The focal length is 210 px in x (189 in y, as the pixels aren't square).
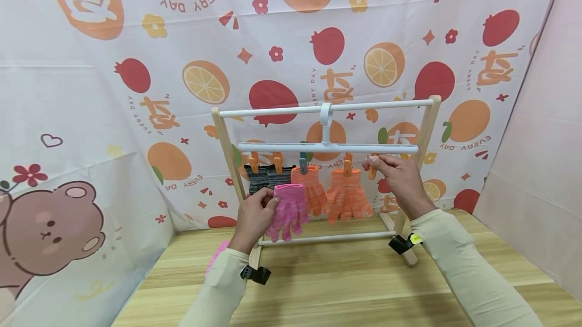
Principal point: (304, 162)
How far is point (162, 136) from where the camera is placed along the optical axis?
21.42 inches

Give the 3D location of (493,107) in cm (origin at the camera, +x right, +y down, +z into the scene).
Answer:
(52.0, -16.9, 59.0)

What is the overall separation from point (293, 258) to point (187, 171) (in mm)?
402

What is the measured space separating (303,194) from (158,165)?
41.3 centimetres

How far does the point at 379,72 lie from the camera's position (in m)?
0.505

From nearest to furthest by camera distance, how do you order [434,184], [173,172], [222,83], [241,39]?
[241,39]
[222,83]
[173,172]
[434,184]

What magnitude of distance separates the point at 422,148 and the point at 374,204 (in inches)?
13.18

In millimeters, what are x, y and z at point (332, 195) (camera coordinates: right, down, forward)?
(66, 85, 510)

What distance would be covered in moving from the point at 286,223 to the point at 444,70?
1.875ft

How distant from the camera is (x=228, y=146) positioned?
0.440 meters

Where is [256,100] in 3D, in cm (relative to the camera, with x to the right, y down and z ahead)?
(-11.5, -16.2, 50.5)

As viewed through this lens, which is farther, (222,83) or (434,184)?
(434,184)

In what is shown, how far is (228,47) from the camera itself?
445 mm

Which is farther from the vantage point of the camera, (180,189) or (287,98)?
(180,189)

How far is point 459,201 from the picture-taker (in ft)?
2.475

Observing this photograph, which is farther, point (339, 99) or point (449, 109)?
point (449, 109)

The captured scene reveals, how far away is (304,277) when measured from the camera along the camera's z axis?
0.540 meters

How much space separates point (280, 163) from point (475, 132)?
0.590 m

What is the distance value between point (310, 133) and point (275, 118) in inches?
3.91

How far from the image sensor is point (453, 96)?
22.89 inches

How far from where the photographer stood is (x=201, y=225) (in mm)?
713

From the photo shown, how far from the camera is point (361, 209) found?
532mm

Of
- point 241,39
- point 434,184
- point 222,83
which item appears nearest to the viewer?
point 241,39
